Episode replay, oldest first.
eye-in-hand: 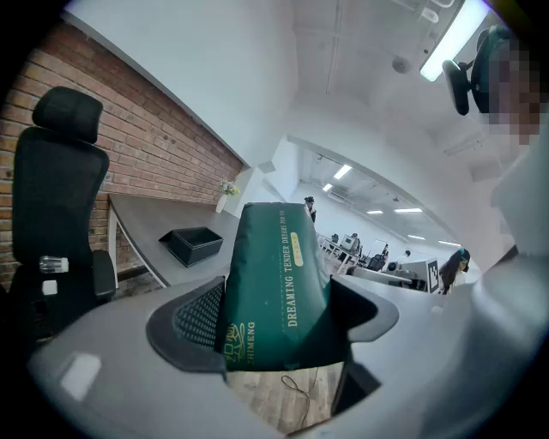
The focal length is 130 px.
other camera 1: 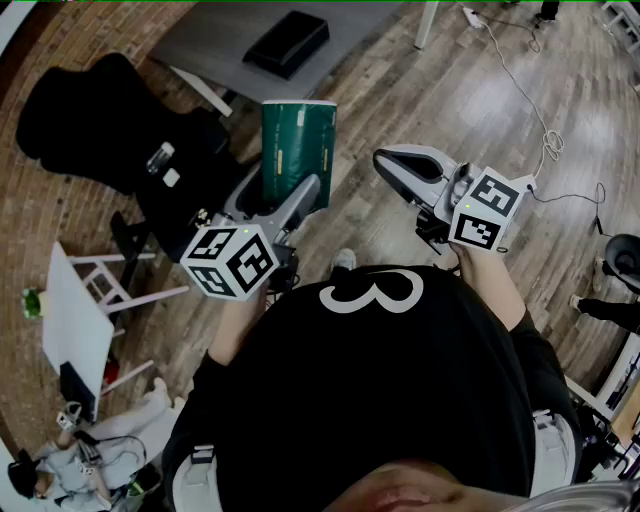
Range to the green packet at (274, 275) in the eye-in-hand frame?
approx. 0.3 feet
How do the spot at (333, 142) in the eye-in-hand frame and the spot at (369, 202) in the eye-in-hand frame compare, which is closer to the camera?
the spot at (333, 142) in the eye-in-hand frame
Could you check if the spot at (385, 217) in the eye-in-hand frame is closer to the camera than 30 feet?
yes
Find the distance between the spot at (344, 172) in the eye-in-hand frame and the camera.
approx. 10.4 feet
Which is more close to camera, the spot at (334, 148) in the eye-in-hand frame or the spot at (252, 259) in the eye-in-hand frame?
the spot at (252, 259) in the eye-in-hand frame
